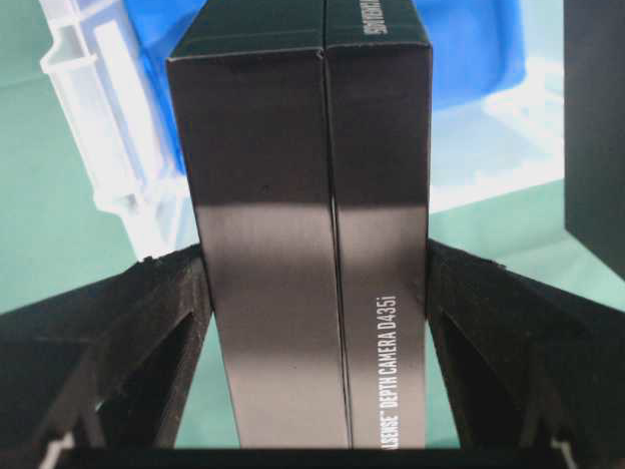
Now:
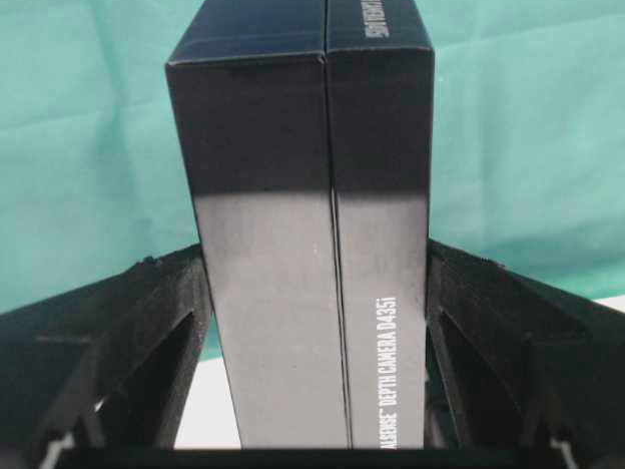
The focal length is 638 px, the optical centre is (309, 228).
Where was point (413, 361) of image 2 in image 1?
moved
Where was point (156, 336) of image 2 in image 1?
on the gripper
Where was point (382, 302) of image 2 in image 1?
moved
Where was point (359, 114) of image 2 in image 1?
moved
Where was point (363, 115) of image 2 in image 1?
moved
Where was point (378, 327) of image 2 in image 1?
moved
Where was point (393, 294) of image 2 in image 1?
moved
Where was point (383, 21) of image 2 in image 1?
moved
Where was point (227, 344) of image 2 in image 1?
moved
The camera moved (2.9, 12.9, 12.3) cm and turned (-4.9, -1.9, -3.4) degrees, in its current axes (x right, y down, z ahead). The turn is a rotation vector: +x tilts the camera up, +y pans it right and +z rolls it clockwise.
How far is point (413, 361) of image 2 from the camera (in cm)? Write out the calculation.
Match in image 1: it moved, so can't triangulate
Depth ≈ 16.1 cm
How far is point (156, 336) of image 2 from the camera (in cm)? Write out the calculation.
Match in image 1: it moves with the camera, so can't triangulate
Depth ≈ 12.3 cm
